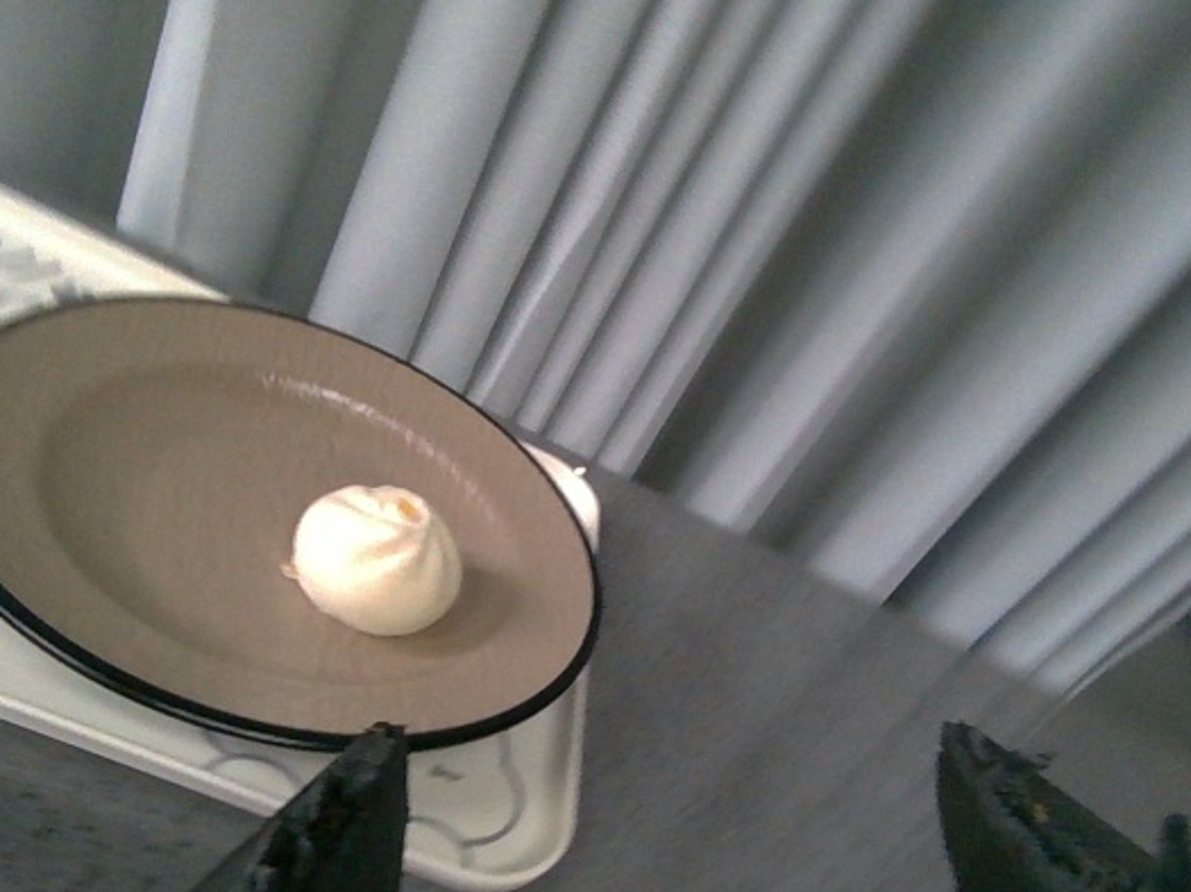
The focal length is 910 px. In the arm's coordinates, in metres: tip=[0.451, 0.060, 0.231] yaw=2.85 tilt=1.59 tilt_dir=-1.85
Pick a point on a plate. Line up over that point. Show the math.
Plate: at (121, 457)
Where the gripper would land: below the picture
Gap right in the picture ≈ -0.132 m
Gap up in the picture ≈ 0.217 m
Picture right, in the arm's axes = (cos(yaw), sin(yaw)) = (cos(2.85), sin(2.85)) = (-0.958, 0.287)
Picture up, in the arm's axes = (-sin(yaw), cos(yaw)) = (-0.287, -0.958)
Move = gap right × picture right + gap up × picture up = -0.132 × (-0.958, 0.287) + 0.217 × (-0.287, -0.958) = (0.064, -0.246) m
Goal = tip + move = (0.451, 0.060) + (0.064, -0.246) = (0.515, -0.186) m
Distance to move = √(0.064² + (-0.246)²) = 0.254 m
Lined up before moving (within 0.02 m)? 0.254 ≥ 0.02, so no
